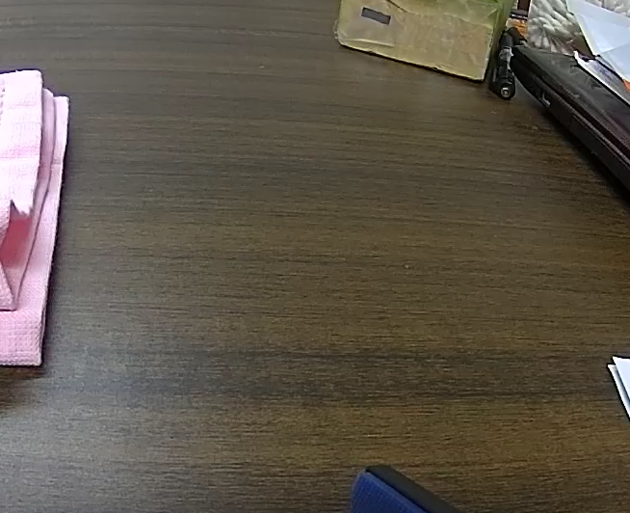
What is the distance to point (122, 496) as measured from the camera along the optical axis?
146 mm

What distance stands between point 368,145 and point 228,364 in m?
0.155

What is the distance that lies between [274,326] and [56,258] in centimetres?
7.1

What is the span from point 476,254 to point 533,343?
1.83 inches

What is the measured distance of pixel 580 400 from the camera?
200 mm

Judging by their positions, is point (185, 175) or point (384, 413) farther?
point (185, 175)

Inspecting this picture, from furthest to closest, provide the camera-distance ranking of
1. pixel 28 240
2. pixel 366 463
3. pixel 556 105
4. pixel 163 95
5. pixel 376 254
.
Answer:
1. pixel 556 105
2. pixel 163 95
3. pixel 376 254
4. pixel 28 240
5. pixel 366 463

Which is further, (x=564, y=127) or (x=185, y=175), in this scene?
(x=564, y=127)

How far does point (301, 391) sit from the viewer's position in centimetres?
18.3

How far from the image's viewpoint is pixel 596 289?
9.84 inches

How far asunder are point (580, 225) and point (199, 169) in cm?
15.8

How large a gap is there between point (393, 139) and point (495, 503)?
19.4 cm

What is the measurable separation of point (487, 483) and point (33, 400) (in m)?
0.114

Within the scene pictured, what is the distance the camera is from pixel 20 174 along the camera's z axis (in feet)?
0.697

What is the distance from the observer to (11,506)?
0.450 ft

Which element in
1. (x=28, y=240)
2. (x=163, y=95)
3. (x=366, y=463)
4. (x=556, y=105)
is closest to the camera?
(x=366, y=463)

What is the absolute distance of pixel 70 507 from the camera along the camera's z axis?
141mm

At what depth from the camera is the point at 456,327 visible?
21.7 centimetres

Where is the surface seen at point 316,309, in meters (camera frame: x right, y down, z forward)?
(0.000, 0.015, 0.212)

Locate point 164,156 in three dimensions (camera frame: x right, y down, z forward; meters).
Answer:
(-0.058, -0.039, 0.277)

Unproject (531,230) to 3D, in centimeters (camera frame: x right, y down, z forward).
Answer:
(8.6, -1.1, 27.7)

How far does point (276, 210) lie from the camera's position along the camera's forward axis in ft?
0.836
